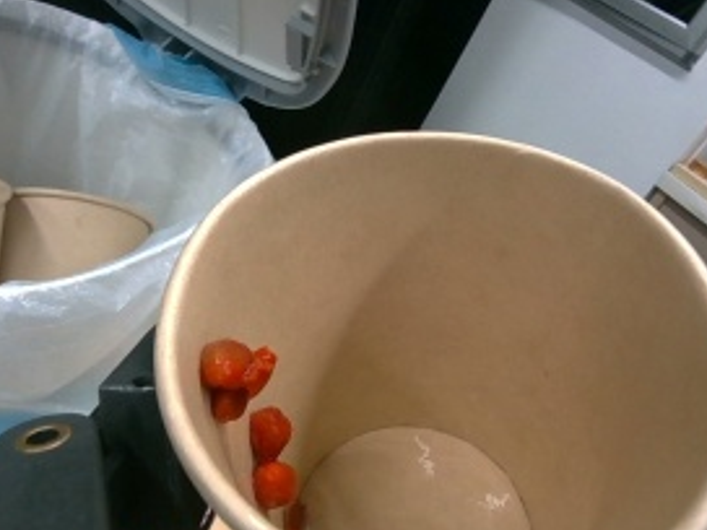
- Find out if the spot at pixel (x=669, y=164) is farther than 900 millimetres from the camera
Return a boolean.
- true
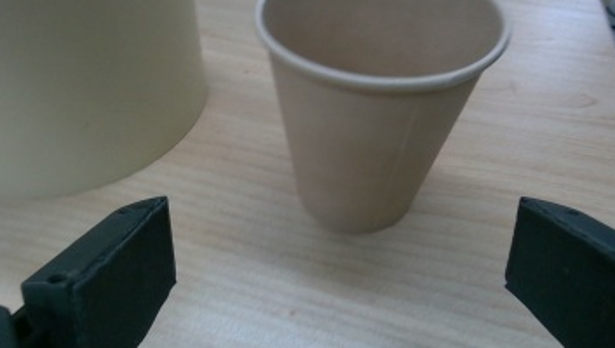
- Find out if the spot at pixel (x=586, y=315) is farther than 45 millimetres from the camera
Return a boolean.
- true
